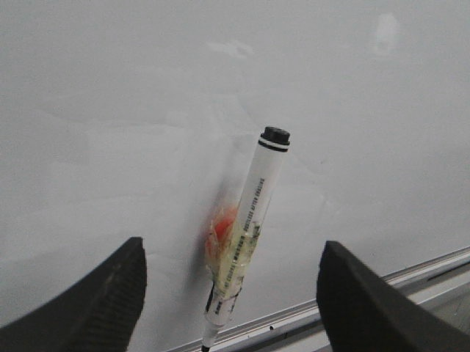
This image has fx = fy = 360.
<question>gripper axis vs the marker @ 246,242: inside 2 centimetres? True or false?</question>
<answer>False.</answer>
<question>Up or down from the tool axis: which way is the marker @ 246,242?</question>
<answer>Down.</answer>
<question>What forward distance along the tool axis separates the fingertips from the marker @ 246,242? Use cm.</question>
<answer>Roughly 6.1 centimetres.</answer>
